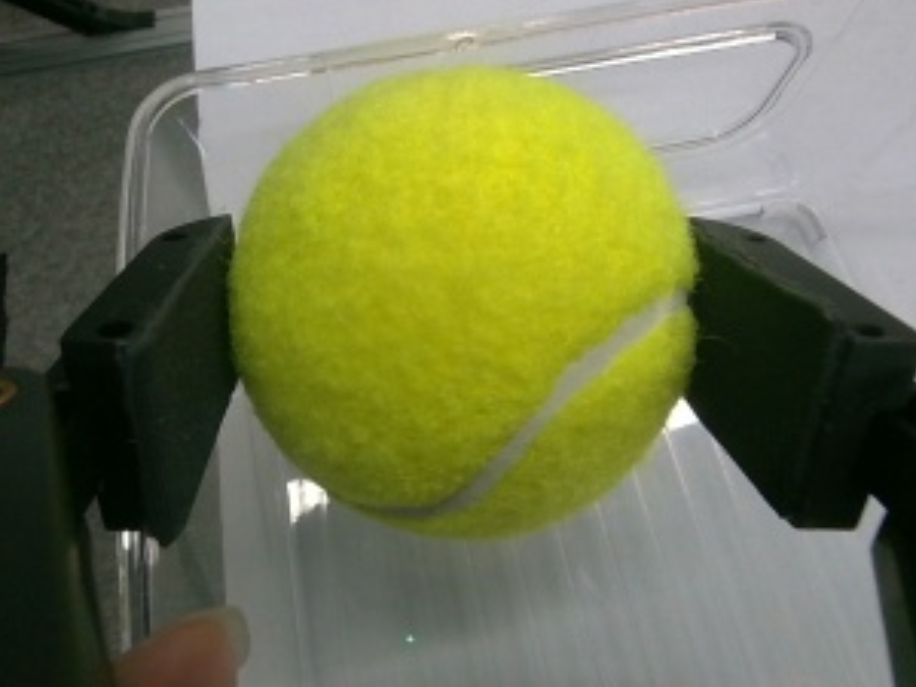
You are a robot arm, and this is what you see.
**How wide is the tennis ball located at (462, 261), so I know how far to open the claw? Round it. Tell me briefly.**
The tennis ball located at (462, 261) is roughly 0.06m across.

